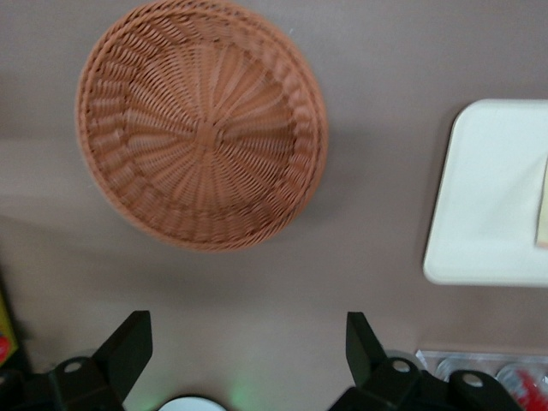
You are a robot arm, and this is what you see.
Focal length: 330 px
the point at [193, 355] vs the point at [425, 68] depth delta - 19.7 cm.
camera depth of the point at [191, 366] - 60.4 cm.
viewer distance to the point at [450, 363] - 57.1 cm.
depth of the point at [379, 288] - 52.3 cm.
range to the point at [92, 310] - 55.8 cm.
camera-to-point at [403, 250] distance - 49.5 cm.
